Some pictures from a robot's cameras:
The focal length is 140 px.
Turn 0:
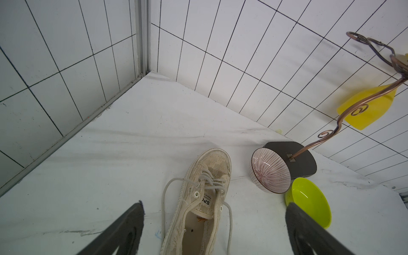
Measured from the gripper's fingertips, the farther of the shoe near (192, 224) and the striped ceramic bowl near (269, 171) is the striped ceramic bowl.
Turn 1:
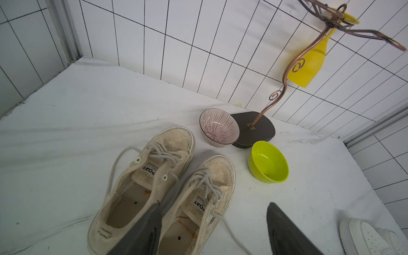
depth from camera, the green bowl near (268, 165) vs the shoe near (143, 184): farther
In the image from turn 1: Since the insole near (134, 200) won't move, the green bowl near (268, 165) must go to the left in the image to meet it.
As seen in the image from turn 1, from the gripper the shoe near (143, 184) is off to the left.
